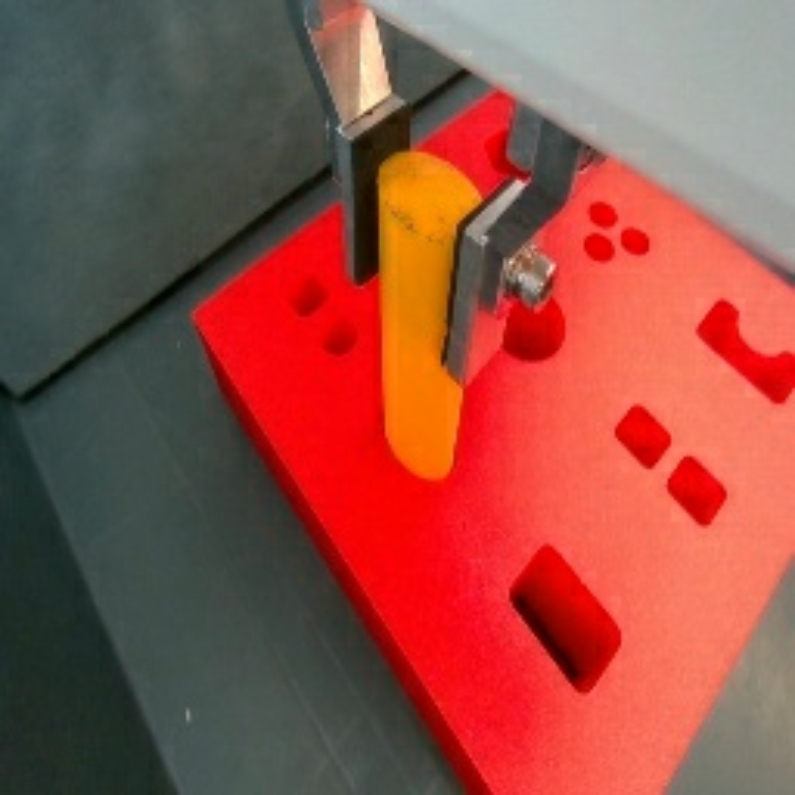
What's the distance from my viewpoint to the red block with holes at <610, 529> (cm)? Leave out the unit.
18.7
